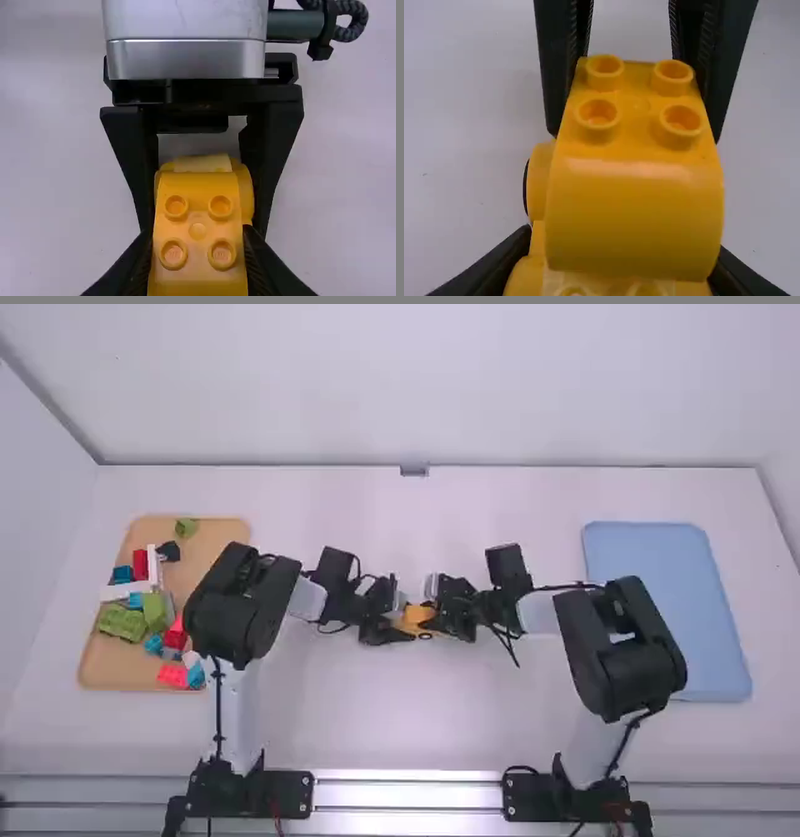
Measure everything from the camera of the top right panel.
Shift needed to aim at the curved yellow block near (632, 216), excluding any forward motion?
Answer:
0.2 inches right, then 1.6 inches up
